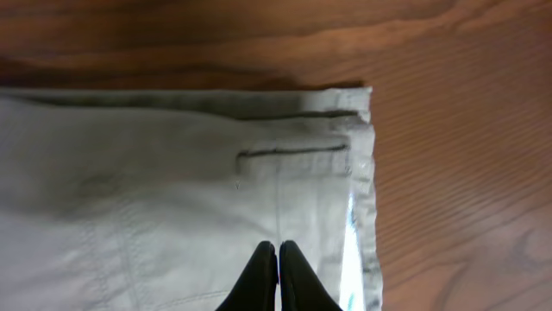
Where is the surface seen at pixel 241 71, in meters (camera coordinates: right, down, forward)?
(-0.021, -0.048, 0.160)

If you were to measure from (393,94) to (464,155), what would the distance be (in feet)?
0.27

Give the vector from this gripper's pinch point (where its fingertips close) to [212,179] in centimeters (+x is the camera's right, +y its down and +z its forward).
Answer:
(-3.1, -2.2, 4.2)

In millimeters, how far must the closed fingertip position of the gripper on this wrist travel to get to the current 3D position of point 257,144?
63

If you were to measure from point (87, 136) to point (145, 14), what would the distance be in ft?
0.22

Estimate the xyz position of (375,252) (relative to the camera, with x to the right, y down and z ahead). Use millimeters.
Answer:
(68, 67, 195)

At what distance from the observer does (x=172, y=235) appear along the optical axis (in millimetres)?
133

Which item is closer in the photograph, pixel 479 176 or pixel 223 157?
pixel 223 157

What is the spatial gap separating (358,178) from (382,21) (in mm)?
105

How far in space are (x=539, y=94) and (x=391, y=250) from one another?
0.610ft

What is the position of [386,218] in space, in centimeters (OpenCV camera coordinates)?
(7.7, 4.4, 19.9)

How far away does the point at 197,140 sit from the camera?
0.14 metres

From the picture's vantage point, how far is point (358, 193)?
7.01 inches

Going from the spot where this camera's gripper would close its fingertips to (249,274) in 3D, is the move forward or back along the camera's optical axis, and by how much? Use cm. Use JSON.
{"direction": "back", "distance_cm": 2.5}

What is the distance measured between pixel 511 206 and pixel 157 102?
0.29 metres

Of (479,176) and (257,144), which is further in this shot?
(479,176)

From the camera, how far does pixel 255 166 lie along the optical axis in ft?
0.47

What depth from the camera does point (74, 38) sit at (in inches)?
5.28

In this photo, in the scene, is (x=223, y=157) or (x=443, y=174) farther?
(x=443, y=174)

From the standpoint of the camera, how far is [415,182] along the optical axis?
0.20 m

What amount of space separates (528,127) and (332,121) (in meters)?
0.19

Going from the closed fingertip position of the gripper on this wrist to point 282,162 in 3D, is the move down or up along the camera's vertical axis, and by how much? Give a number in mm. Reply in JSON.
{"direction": "up", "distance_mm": 30}

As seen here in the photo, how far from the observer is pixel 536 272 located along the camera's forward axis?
25.4cm

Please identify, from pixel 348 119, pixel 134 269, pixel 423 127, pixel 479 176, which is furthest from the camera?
pixel 479 176

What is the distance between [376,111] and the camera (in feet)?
0.62

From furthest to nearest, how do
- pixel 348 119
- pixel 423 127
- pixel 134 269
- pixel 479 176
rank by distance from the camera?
pixel 479 176
pixel 423 127
pixel 348 119
pixel 134 269

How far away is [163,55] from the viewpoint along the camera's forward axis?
0.15 metres
